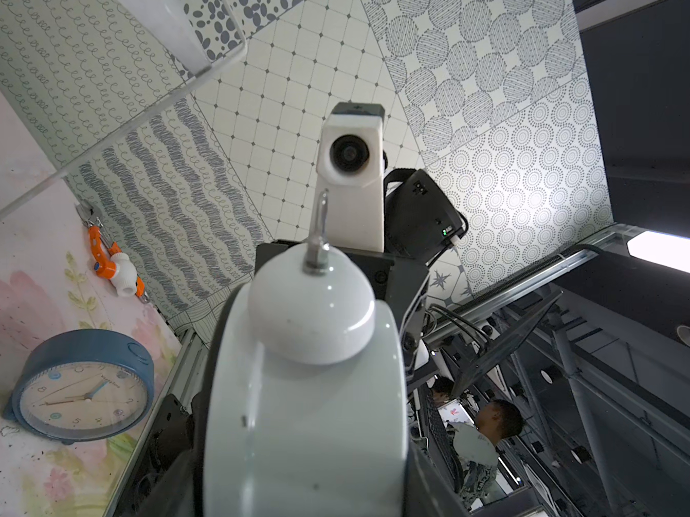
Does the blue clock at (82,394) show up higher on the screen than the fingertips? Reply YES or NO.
YES
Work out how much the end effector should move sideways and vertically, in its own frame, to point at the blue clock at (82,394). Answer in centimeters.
Left 21.7 cm, down 17.3 cm
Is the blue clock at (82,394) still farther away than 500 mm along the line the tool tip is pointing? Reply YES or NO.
NO
